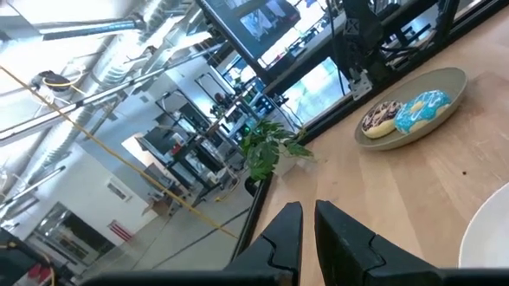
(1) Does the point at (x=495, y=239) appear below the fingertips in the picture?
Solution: yes
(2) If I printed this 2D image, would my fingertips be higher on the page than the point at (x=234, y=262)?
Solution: yes
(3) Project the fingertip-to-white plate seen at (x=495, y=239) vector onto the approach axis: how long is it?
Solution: roughly 91 mm
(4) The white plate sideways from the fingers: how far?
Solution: right by 163 mm
